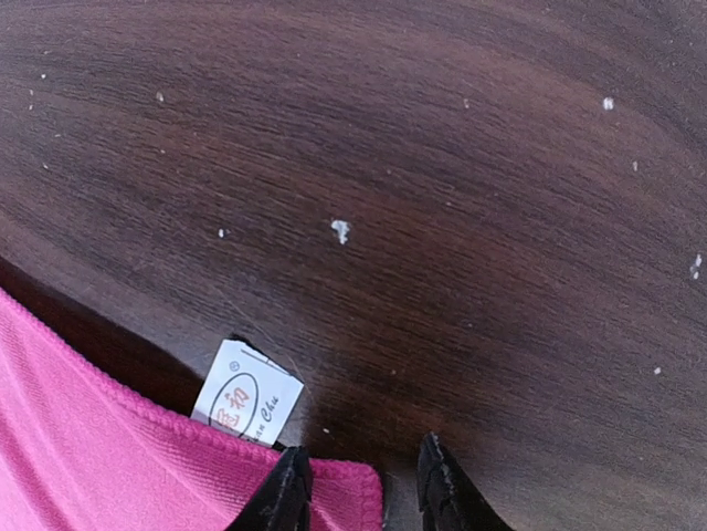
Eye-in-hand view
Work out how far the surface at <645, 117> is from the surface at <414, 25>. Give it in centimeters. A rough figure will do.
8 cm
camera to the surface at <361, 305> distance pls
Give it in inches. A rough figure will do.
4 in
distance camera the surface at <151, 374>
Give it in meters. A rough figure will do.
0.10 m
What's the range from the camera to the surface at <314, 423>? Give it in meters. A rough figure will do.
0.10 m
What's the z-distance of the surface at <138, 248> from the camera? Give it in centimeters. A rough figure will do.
10 cm
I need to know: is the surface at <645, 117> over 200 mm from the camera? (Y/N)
N
